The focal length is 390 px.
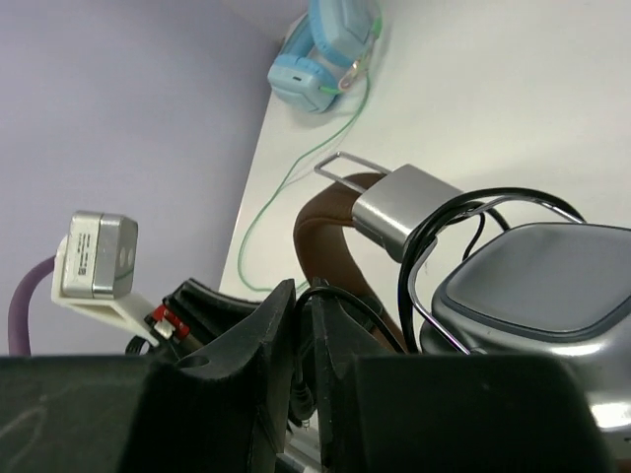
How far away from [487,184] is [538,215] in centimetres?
5.7

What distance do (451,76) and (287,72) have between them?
22.9 cm

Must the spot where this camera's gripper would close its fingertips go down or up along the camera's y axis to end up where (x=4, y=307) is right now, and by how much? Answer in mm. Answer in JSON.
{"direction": "down", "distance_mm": 81}

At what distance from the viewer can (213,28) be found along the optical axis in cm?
77.5

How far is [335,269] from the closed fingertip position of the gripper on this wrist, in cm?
7.7

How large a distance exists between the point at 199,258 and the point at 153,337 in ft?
1.889

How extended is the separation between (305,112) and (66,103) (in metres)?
0.382

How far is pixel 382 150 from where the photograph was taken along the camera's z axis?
47.0cm

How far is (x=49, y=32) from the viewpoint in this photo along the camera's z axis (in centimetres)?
60.6

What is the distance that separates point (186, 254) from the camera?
2.394 feet

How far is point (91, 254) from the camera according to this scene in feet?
0.604

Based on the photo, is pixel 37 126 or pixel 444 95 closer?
pixel 444 95

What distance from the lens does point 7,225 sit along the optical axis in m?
0.567

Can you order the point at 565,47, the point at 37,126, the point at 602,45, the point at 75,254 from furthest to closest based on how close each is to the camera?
the point at 37,126 → the point at 565,47 → the point at 602,45 → the point at 75,254

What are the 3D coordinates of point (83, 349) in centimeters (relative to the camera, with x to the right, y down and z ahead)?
(-37.8, 17.8, 62.3)

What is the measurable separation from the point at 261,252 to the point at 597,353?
535 mm

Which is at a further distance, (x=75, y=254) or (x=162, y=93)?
(x=162, y=93)

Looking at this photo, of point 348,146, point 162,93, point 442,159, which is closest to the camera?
point 442,159

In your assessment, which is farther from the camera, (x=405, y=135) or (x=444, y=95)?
(x=405, y=135)

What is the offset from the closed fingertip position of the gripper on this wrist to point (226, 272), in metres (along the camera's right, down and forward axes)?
(-0.156, 0.040, 0.542)

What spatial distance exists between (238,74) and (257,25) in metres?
0.122

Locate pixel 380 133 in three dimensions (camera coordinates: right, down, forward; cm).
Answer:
(7.7, -13.1, 48.2)

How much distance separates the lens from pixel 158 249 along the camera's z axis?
698 mm

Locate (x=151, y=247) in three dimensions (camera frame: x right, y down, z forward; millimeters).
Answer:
(-296, 15, 691)

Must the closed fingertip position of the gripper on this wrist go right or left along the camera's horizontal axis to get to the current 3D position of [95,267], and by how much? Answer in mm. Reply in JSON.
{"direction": "left", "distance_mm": 100}

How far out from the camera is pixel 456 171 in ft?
1.236

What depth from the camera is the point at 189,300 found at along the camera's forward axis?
20.0cm
